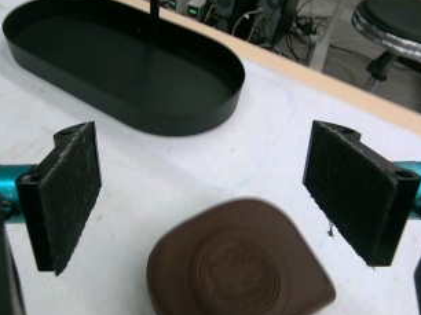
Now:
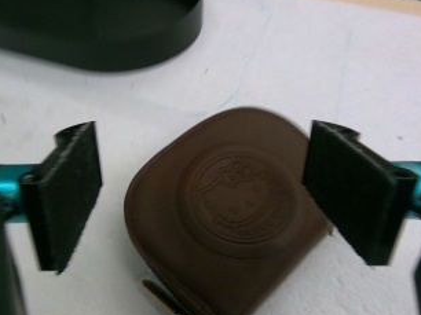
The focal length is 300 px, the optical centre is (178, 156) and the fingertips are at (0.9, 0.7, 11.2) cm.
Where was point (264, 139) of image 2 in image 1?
[266, 231]
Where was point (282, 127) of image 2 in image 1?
[282, 221]
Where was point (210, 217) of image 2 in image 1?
[212, 287]
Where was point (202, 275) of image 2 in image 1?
out of view
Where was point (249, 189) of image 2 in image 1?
[246, 271]
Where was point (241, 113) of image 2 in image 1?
[252, 204]
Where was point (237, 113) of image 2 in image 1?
[249, 203]
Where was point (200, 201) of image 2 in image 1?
[206, 272]
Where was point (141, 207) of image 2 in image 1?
[160, 264]
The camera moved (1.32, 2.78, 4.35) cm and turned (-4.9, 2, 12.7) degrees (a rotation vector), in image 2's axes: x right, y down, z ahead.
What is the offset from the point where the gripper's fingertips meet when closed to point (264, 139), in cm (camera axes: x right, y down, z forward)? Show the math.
Same point in image 1: (266, 231)
Lens distortion: small
With the camera's turn undone = (266, 231) rotated by (4.9, -2, -12.7) degrees = (265, 184)
Disparity in y = 184 - 139 = 45 px
Pixels from centre = 184 - 156 = 28 px
Depth = (focal length * move down - pixels from centre * move ahead) / disparity = (300 * 2.78 - 28 * 4.35) / 45 = (834 - 121.8) / 45 = 712.2 / 45 = 15.8 cm
Right of the camera = (x - centre x) * depth / focal length = (264 - 178) * 15.8 / 300 = 4.5 cm
Down from the camera = (y - centre y) * depth / focal length = (139 - 156) * 15.8 / 300 = -0.9 cm
Offset = (right, down, depth) - fingertips = (4.5, -0.9, 15.8) - (0.9, 0.7, 11.2) = (3.6, -1.6, 4.6) cm
Between the fingers? no
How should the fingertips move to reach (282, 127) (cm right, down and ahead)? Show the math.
Same point in image 1: (282, 221)
Lens distortion: small
With the camera's turn undone = (282, 221) rotated by (4.9, -2, -12.7) degrees = (278, 172)
Disparity in y = 172 - 127 = 45 px
Pixels from centre = 172 - 156 = 16 px
Depth = (focal length * move down - pixels from centre * move ahead) / disparity = (300 * 2.78 - 16 * 4.35) / 45 = (834 - 69.6) / 45 = 764.4 / 45 = 17.0 cm
Right of the camera = (x - centre x) * depth / focal length = (282 - 178) * 17.0 / 300 = 5.9 cm
Down from the camera = (y - centre y) * depth / focal length = (127 - 156) * 17.0 / 300 = -1.6 cm
Offset = (right, down, depth) - fingertips = (5.9, -1.6, 17.0) - (0.9, 0.7, 11.2) = (5.0, -2.3, 5.8) cm
Between the fingers? no
